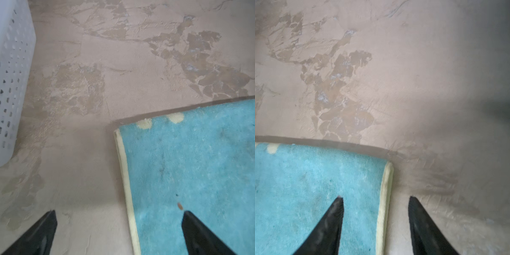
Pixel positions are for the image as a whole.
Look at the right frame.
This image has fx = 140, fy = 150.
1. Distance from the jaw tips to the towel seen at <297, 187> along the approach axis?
7.3 centimeters
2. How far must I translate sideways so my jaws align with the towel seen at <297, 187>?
left by 10.1 centimeters
